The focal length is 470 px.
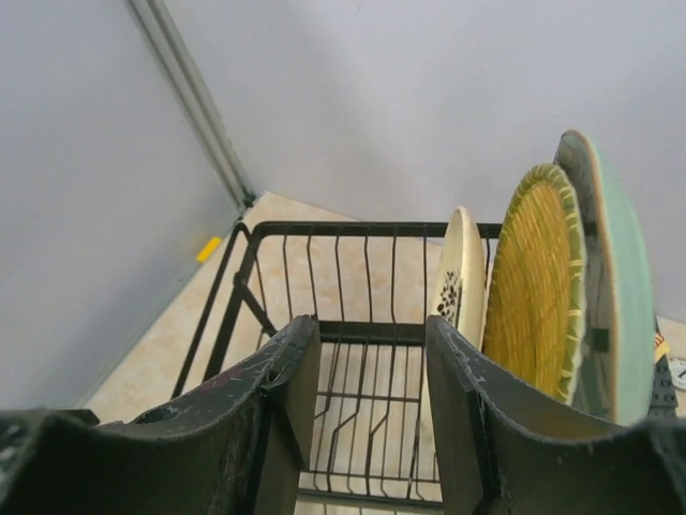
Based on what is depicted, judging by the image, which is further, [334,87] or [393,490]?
[334,87]

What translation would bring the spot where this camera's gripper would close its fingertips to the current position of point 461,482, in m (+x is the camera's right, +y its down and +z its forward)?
(0.013, 0.020, -0.064)

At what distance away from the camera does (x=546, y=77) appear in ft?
1.311

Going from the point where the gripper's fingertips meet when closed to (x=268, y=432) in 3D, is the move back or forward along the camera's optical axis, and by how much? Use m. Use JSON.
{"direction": "back", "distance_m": 0.066}

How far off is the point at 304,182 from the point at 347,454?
39.4cm

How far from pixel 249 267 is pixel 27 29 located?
0.346m

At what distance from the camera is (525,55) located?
1.293 feet

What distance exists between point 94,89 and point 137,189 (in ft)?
0.453

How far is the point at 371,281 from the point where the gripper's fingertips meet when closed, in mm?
494

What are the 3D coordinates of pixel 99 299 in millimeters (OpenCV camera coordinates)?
(-328, 57, 653)

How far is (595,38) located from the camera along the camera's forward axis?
354mm

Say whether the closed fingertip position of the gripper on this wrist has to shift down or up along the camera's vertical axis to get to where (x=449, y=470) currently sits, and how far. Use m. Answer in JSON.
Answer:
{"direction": "down", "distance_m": 0.024}

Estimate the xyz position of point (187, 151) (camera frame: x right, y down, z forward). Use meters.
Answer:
(-0.227, -0.155, 0.700)

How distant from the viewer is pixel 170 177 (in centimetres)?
69.0

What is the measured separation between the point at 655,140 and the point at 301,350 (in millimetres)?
414

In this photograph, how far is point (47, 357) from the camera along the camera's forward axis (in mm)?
614

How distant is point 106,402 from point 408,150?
0.493 m

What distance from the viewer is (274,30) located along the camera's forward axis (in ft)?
1.708

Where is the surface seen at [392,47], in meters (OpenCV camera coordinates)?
(0.050, -0.208, 0.458)

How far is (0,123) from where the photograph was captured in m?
0.488

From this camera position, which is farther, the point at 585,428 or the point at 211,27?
the point at 211,27

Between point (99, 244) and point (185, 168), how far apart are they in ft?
0.541

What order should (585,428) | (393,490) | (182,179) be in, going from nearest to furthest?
1. (585,428)
2. (393,490)
3. (182,179)

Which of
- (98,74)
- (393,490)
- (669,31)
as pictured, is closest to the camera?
(669,31)

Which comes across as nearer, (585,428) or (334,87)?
(585,428)

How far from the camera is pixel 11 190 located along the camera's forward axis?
1.693ft

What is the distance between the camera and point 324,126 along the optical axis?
59.9 centimetres
